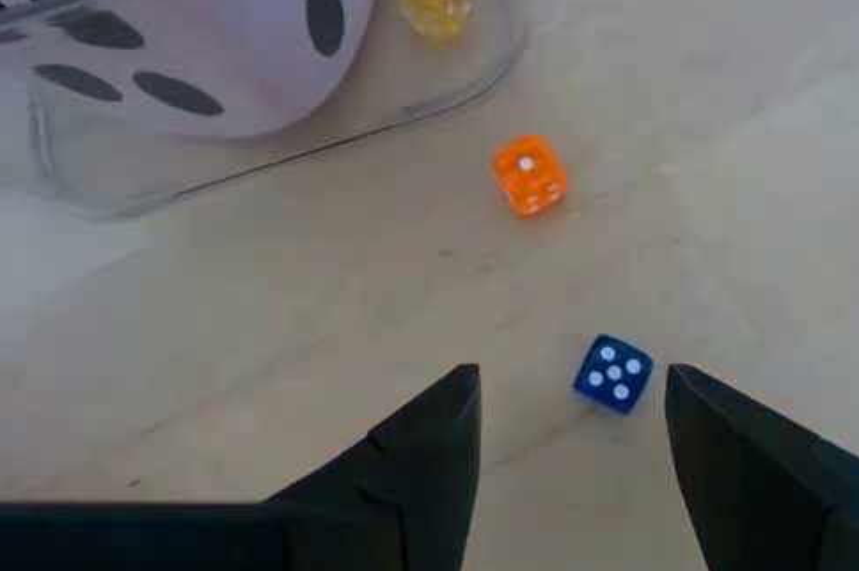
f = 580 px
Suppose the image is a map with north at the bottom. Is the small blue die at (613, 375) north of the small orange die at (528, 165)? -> yes
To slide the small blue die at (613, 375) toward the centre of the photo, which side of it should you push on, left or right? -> right
